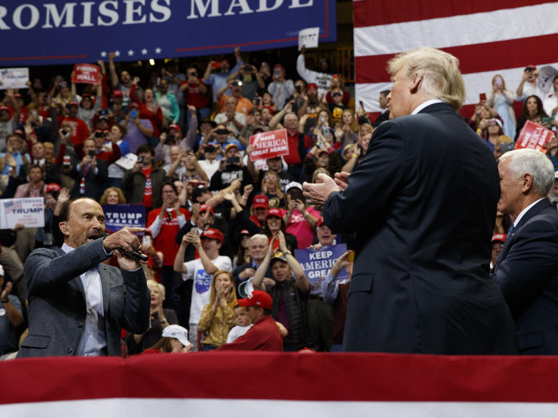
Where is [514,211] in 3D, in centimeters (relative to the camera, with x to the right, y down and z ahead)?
(103, 1, 358)

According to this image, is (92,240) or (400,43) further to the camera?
(400,43)

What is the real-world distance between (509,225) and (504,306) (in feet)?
21.3

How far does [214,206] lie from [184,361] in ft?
26.7

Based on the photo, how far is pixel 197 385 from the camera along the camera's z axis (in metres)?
1.93

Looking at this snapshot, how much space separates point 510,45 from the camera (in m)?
13.1

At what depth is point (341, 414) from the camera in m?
1.90

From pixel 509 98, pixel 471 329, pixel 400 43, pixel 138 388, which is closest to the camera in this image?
pixel 138 388

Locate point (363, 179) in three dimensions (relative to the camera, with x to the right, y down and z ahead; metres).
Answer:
(0.26, -0.09, 2.50)

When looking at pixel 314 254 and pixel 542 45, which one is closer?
pixel 314 254

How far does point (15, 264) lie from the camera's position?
34.3ft

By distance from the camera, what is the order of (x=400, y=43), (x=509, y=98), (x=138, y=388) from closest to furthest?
1. (x=138, y=388)
2. (x=509, y=98)
3. (x=400, y=43)

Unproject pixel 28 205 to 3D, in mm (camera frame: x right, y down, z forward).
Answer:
(-3301, -45, 10803)

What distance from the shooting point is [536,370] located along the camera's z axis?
191cm

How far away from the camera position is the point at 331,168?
1061 cm

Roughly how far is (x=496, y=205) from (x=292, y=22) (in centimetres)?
1224

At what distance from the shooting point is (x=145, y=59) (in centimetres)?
1567

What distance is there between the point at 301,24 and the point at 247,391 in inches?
512

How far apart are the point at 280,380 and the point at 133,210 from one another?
7.99 m

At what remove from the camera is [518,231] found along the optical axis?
3.36 metres

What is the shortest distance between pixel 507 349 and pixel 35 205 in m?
9.15

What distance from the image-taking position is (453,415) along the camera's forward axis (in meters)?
1.89

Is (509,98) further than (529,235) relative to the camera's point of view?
Yes
